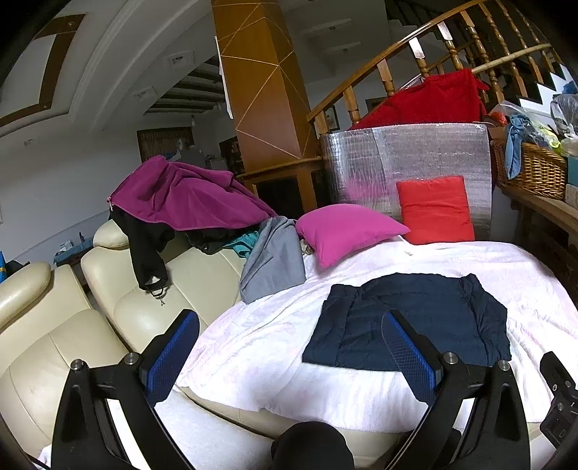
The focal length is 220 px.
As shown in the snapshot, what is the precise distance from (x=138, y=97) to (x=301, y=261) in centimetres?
357.0

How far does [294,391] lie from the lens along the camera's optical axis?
399mm

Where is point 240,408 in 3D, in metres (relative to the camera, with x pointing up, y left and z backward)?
(-0.360, 0.107, -0.395)

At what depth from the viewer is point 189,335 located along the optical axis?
100 mm

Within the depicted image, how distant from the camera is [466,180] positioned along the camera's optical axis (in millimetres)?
861

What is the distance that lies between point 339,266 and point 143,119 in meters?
4.443

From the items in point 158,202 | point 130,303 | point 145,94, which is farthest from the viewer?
point 145,94

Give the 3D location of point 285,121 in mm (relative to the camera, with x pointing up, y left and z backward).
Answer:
(648, 17, -1009)

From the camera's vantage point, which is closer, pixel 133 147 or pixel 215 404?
pixel 215 404

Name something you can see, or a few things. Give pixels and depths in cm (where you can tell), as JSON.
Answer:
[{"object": "cream leather sofa", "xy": [72, 326]}, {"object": "black garment", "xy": [148, 245], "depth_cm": 59.5}, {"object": "dark navy quilted jacket", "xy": [438, 313], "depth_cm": 40.1}, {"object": "pink cushion", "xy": [347, 231], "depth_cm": 77.6}, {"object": "white blanket", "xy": [261, 347], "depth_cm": 54.4}, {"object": "grey garment", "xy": [271, 260], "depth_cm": 86.5}]

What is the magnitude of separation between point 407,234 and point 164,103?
4300 mm

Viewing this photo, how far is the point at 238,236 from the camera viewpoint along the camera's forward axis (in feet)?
2.880

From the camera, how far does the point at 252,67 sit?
0.925 m

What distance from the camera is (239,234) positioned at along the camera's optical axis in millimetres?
882

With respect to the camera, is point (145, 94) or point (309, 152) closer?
point (309, 152)

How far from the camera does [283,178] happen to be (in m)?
1.136

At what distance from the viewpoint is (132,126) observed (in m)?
2.884

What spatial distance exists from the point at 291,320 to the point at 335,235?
0.335 m
